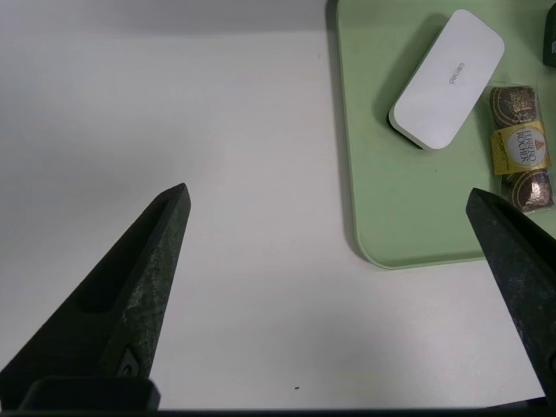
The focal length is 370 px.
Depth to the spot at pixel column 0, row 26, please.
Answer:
318 mm
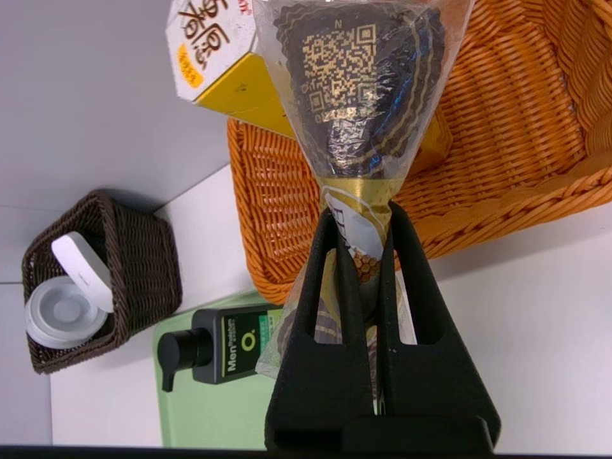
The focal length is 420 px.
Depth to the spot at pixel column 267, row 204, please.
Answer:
377 mm
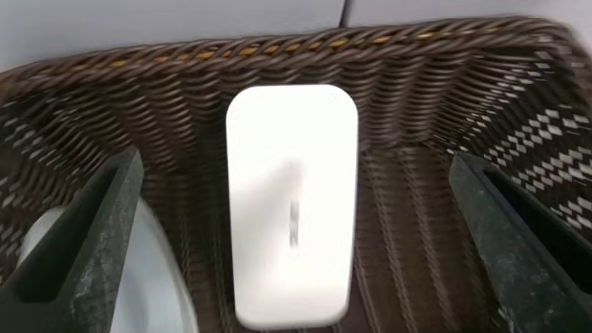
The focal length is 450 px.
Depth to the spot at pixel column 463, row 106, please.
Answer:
277 mm
